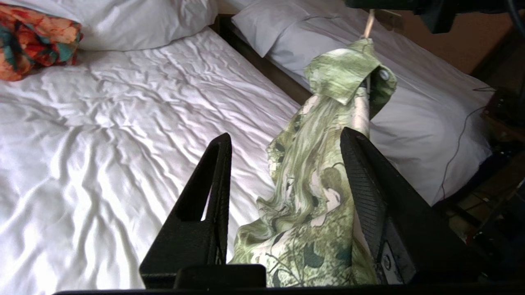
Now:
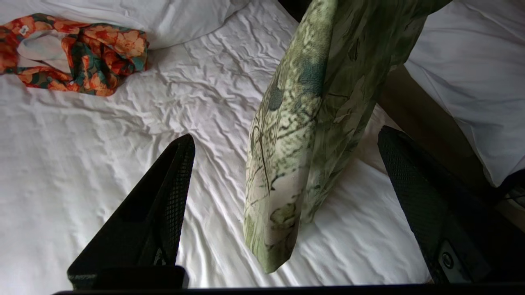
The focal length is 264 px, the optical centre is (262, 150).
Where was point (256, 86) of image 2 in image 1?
[203, 95]
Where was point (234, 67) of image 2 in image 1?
[180, 77]
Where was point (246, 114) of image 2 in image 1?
[192, 116]
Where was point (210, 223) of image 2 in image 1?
[140, 226]
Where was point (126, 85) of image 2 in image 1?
[41, 75]
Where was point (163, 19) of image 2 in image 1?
[104, 18]
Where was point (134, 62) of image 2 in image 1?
[59, 49]
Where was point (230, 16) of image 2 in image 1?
[177, 39]
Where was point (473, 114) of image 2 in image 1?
[396, 151]
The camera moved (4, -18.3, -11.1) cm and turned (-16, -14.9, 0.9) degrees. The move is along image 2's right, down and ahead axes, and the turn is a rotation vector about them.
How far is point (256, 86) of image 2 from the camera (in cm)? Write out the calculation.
In image 1: (203, 95)
Lens distortion: small
Corrected for the turn = (203, 95) rotated by (16, 14.9, -0.9) degrees = (269, 14)
Disparity in y = 14 − 86 = -72 px
Pixels from centre = 14 − 150 = -136 px
Depth = (focal length × move down − pixels from centre × move ahead) / disparity = (264 × (-18.3) − (-136) × (-11.1)) / (-72) = (-4831.2 − 1509.6) / (-72) = -6340.8 / (-72) = 88.1 cm
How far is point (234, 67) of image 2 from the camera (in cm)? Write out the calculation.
In image 1: (180, 77)
Lens distortion: small
Corrected for the turn = (180, 77) rotated by (16, 14.9, -0.9) degrees = (244, -5)
Disparity in y = -5 − 67 = -72 px
Pixels from centre = -5 − 150 = -155 px
Depth = (focal length × move down − pixels from centre × move ahead) / disparity = (264 × (-18.3) − (-155) × (-11.1)) / (-72) = (-4831.2 − 1720.5) / (-72) = -6551.7 / (-72) = 91.0 cm
